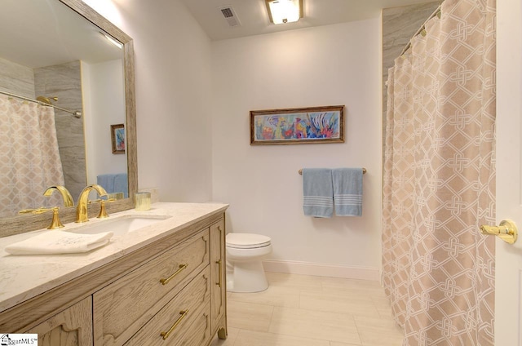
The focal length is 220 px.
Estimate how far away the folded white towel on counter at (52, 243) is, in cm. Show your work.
Endpoints: (9, 245), (109, 241)
Real size ≈ 28.1 cm
Size in pixels = sqrt((109 - 9)^2 + (245 - 241)^2) = 100 px
Depth = focal length * real size / size in pixels = 220 * 28.1 / 100 = 61.8 cm
